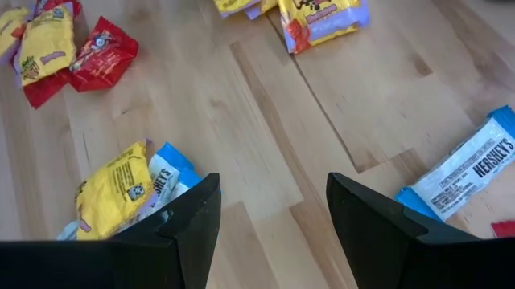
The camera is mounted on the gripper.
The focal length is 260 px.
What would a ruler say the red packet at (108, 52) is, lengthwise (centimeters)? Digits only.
7.2
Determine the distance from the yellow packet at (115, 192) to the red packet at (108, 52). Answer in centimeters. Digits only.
14.3
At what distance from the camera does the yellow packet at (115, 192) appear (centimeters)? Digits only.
19.4
